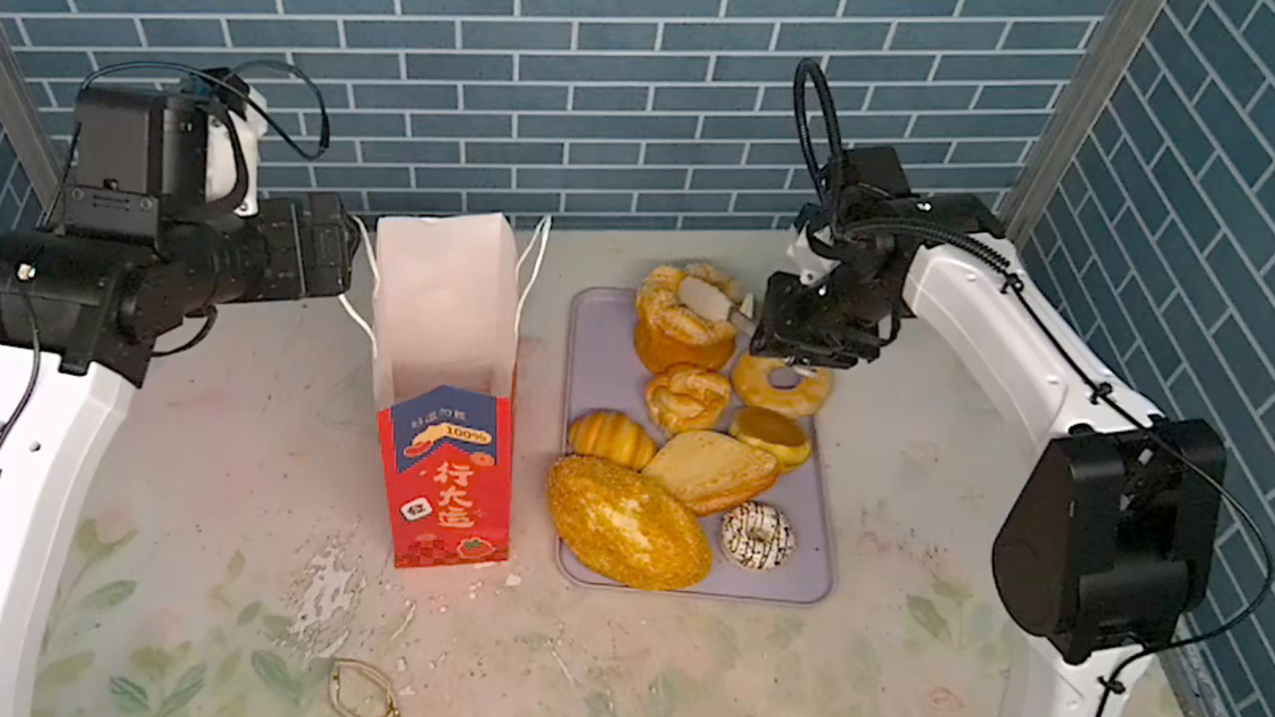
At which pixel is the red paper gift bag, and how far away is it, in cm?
(446, 279), 93.0 cm
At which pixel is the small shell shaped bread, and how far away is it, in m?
(681, 396), 1.034 m
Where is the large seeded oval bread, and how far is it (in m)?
(612, 517), 0.907 m
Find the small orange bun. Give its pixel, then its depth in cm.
(771, 430), 98.7 cm
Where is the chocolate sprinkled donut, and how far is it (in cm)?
(754, 535), 95.0 cm
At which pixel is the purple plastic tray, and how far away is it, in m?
(604, 367), 1.112 m
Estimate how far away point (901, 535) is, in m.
0.98
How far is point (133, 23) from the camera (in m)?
1.06
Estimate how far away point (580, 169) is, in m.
1.20
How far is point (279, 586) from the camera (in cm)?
94.2
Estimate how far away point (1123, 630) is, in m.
0.57
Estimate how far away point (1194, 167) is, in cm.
95.5
